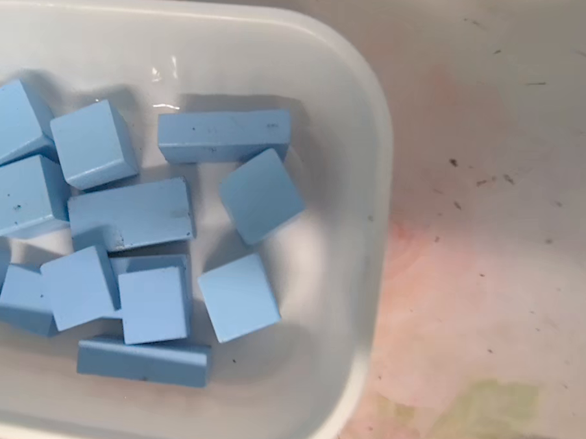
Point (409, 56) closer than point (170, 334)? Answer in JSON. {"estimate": false}
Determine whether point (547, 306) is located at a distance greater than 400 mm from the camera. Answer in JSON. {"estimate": false}
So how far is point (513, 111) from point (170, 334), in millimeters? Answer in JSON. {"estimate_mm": 197}
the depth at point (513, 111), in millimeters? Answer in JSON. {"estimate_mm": 253}
